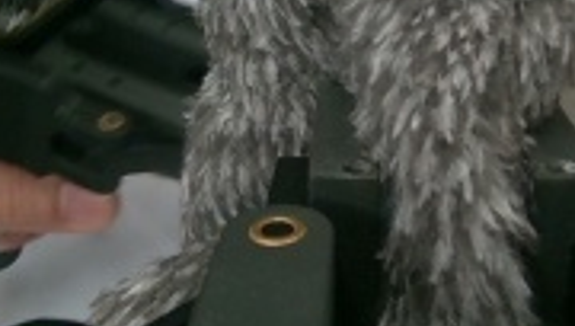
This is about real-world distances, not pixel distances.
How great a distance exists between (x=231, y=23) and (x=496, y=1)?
4.0 centimetres

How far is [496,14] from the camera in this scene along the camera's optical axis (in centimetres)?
7.8

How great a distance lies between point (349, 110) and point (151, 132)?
106 mm

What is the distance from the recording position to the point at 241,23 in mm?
100

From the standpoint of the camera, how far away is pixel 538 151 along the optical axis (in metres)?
0.079

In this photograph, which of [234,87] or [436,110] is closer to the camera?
[436,110]

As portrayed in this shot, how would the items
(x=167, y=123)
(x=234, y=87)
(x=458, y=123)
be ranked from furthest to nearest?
(x=167, y=123), (x=234, y=87), (x=458, y=123)

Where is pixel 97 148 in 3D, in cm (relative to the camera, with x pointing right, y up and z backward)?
(-4.8, 0.4, -18.5)

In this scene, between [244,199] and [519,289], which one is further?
[244,199]

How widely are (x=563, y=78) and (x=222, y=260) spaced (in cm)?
4.8

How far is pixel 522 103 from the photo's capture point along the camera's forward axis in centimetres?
8.1

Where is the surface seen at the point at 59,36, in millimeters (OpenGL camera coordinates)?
(-64, 36, -202)

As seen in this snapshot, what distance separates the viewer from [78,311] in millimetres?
295

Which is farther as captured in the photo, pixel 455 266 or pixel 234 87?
pixel 234 87

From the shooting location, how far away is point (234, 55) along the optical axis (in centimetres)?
10.3

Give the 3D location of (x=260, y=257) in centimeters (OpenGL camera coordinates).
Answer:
(-0.2, -0.9, -7.0)

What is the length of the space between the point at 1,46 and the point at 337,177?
0.139m

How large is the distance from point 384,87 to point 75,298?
0.808 ft

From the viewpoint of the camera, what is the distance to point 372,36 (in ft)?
0.276

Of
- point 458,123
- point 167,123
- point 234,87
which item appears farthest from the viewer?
point 167,123

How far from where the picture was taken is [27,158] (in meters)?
0.192

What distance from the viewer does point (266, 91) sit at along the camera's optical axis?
10.2cm
